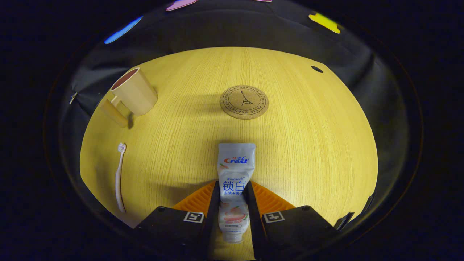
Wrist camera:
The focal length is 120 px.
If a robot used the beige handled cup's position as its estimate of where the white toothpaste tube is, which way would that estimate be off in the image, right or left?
Left.
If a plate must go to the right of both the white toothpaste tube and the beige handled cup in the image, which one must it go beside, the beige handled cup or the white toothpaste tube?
The white toothpaste tube.
